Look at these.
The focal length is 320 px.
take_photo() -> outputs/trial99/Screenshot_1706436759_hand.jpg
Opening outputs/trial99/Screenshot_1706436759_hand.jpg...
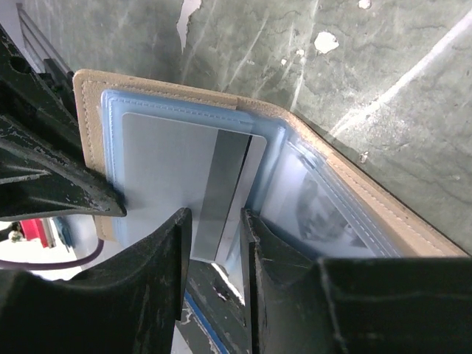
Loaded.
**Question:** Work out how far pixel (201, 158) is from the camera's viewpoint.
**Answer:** 0.130 m

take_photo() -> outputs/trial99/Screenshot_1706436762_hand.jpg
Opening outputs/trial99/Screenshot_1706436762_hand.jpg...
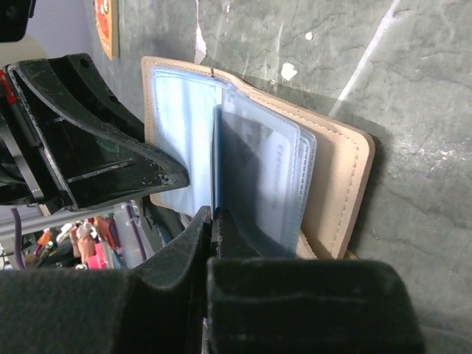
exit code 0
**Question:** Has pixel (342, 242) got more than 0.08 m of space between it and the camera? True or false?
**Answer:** true

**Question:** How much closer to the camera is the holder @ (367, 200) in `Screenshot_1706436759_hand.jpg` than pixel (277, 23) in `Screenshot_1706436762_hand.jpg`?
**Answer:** 0.020 m

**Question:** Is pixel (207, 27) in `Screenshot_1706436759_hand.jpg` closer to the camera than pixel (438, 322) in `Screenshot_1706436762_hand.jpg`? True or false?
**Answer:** false

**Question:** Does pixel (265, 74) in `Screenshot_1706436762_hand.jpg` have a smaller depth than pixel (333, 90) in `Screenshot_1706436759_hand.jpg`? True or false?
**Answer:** false

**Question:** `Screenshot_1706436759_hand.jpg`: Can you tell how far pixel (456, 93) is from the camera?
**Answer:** 0.077 m

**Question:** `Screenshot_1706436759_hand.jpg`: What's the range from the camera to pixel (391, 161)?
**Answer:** 0.094 m

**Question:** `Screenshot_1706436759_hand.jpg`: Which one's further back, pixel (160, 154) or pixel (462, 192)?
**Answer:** pixel (160, 154)

